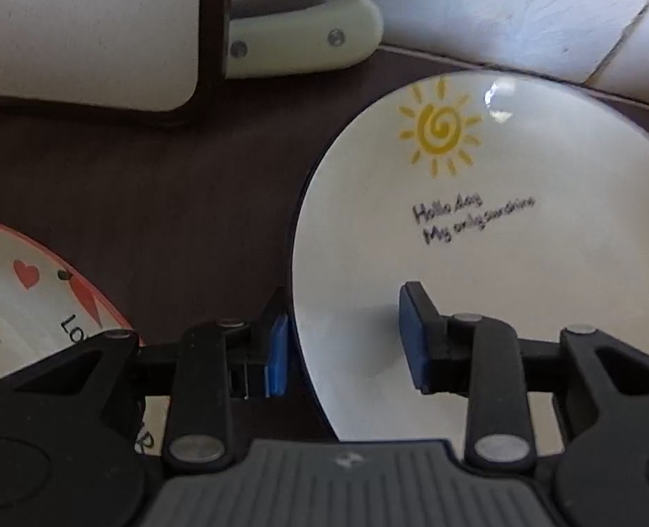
(1) dist the white round sun-printed plate @ <535, 249> to the point at <347, 87>? Round it.
Solution: about 4 inches
(2) How far is the white round sun-printed plate @ <535, 249> from me, looking through this camera? Round it.
Solution: about 8 inches
(3) For my depth test, please say which of the point at <219, 294> and the point at <541, 196> is the farther object.
Solution: the point at <541, 196>
(4) The point at <347, 87> and the point at <184, 269>: which is further from the camera?
Solution: the point at <347, 87>
